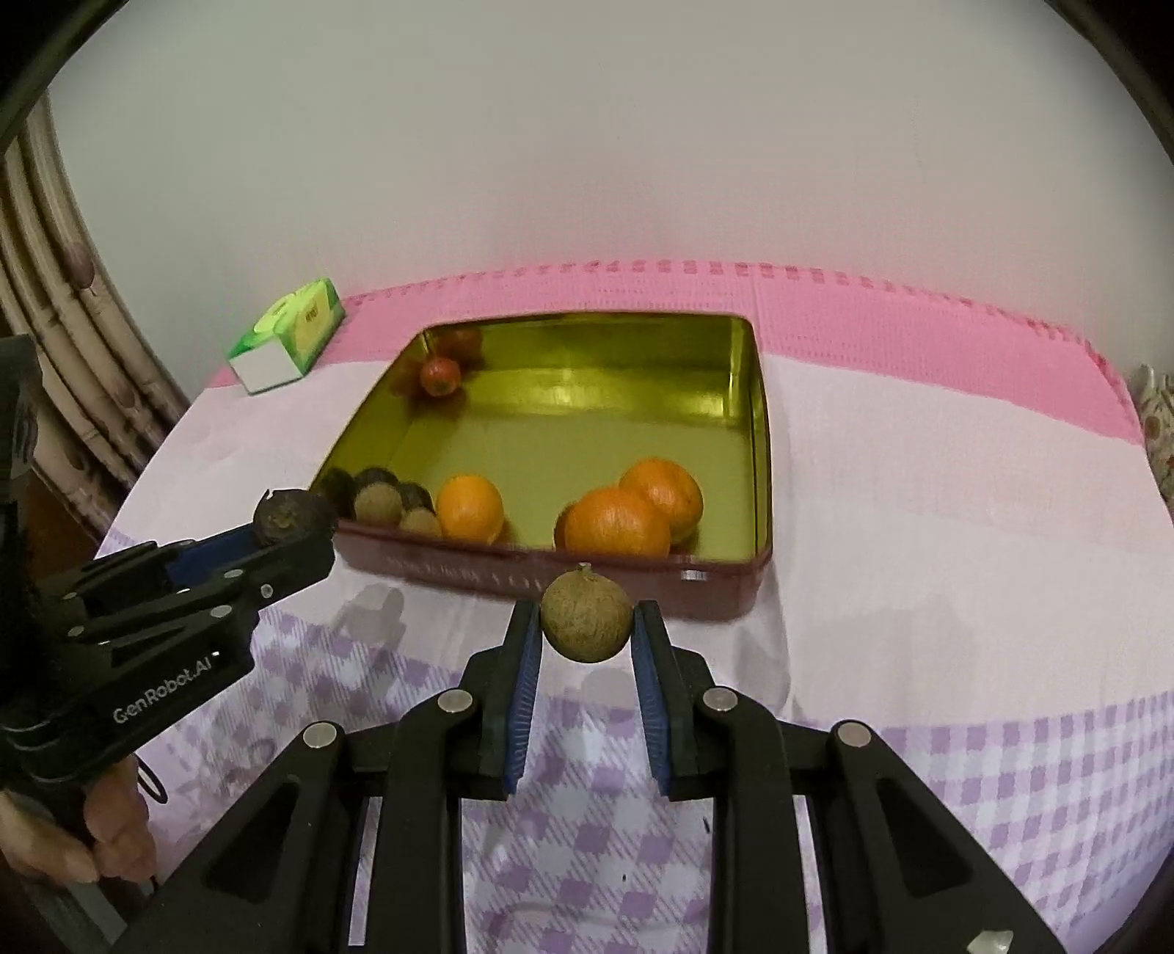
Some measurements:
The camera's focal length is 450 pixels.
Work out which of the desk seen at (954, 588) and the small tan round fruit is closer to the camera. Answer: small tan round fruit
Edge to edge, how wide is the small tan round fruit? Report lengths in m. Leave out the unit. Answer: 0.025
